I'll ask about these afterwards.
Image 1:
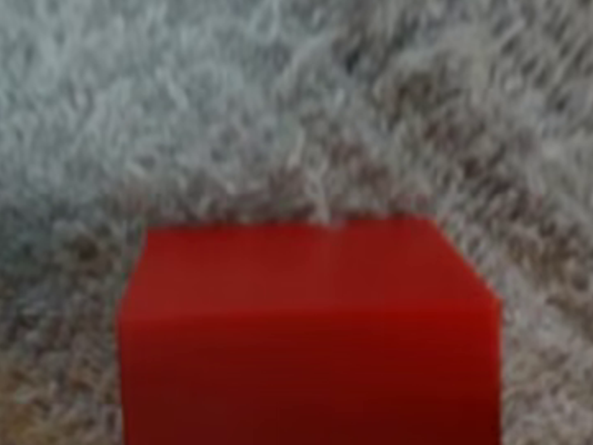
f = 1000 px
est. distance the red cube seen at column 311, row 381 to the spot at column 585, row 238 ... 5.3 centimeters
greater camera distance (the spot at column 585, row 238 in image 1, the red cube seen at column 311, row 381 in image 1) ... the spot at column 585, row 238 in image 1
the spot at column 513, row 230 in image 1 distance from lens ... 13.8 centimeters
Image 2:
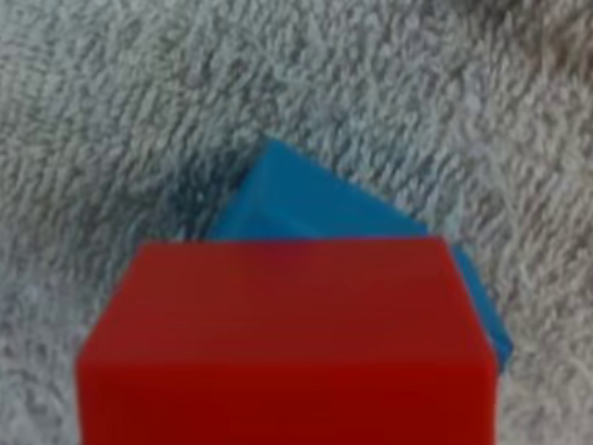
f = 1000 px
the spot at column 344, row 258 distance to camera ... 11.5 centimeters
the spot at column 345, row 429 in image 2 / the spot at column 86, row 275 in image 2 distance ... 9.1 centimeters
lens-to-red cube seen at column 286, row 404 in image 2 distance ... 8.7 centimeters
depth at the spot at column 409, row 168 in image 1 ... 13.4 centimeters
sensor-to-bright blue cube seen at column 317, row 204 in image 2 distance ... 14.5 centimeters
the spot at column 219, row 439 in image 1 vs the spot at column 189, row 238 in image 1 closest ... the spot at column 219, row 439 in image 1
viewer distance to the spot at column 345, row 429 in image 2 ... 8.8 centimeters
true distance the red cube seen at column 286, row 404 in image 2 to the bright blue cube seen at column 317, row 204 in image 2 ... 6.1 centimeters
